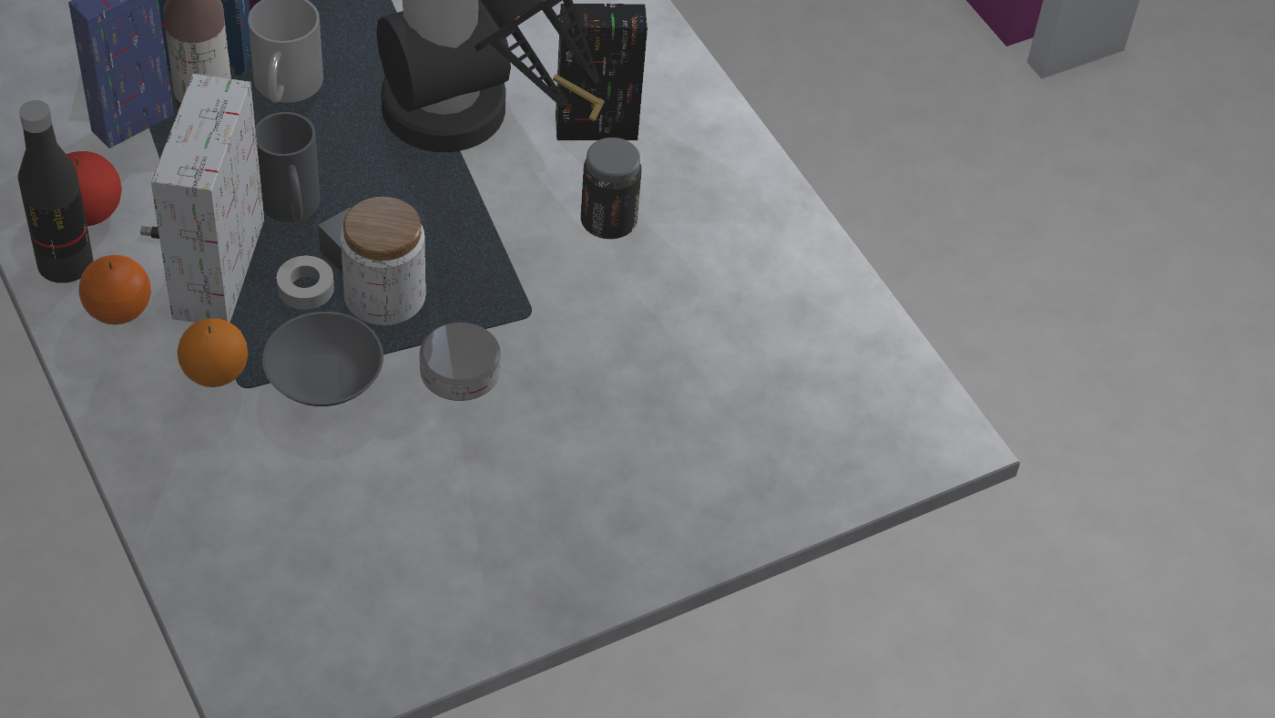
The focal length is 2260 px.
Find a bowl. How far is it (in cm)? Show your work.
Pixel: (322, 358)
Edges: (262, 359), (382, 359)
Span in the image = 382 − 262 = 120 px
Real span ≈ 12.5 cm
Distance = focal length × real span ÷ span in the image = 2260 × 12.5 ÷ 120 = 235.4 cm
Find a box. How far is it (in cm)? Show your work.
Pixel: (615, 68)
Edges: (557, 70), (643, 73)
Span in the image = √((643 − 557)² + (73 − 70)²) = 86 px
Real span ≈ 9.7 cm
Distance = focal length × real span ÷ span in the image = 2260 × 9.7 ÷ 86 = 254.9 cm
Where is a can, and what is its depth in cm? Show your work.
Pixel: (460, 361)
Edges: (420, 361), (500, 361)
Span in the image = 500 − 420 = 80 px
Real span ≈ 8.3 cm
Distance = focal length × real span ÷ span in the image = 2260 × 8.3 ÷ 80 = 234.5 cm
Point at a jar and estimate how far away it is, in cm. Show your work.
Pixel: (383, 261)
Edges: (382, 197), (382, 324)
Span in the image = 324 − 197 = 127 px
Real span ≈ 13.8 cm
Distance = focal length × real span ÷ span in the image = 2260 × 13.8 ÷ 127 = 245.6 cm
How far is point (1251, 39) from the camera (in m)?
4.157
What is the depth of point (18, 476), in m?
3.376
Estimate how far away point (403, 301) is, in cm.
239.9
